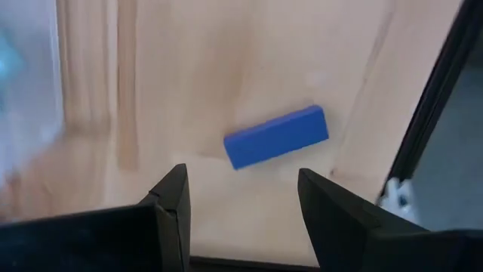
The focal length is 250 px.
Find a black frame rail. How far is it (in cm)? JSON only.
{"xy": [437, 98], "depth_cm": 18.7}
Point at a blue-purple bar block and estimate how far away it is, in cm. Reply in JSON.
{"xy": [275, 136], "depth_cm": 18.1}
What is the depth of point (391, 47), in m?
0.175
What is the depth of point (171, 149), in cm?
19.5
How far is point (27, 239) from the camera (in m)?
0.041
